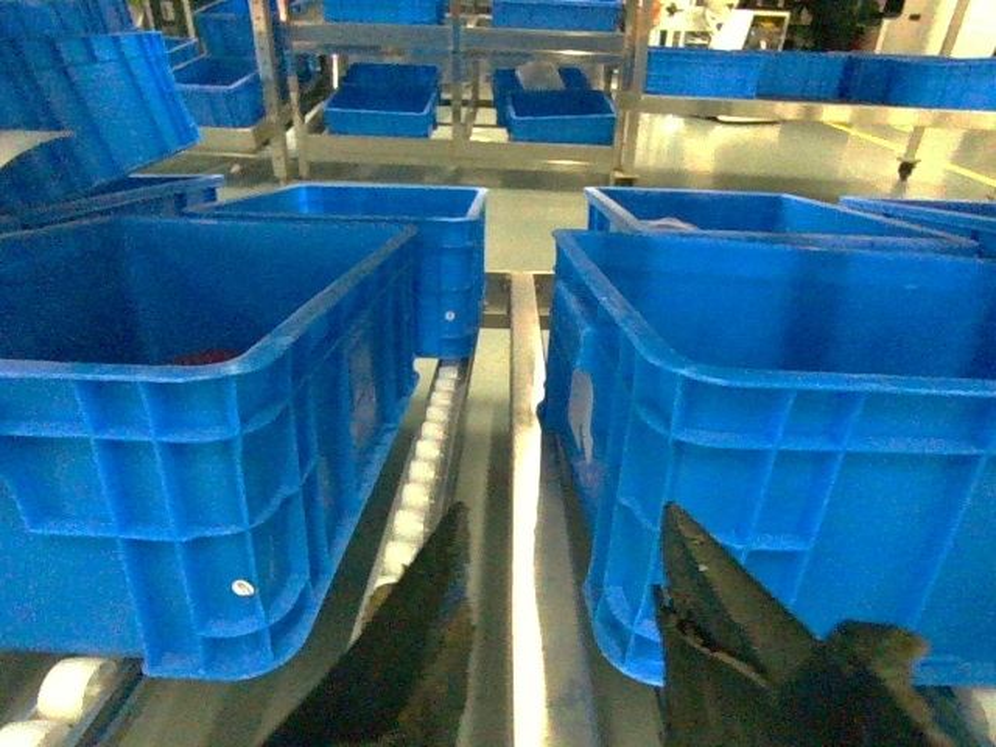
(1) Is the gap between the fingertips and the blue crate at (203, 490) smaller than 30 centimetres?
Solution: yes
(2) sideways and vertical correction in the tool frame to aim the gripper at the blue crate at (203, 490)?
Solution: left 13.8 centimetres, down 10.2 centimetres
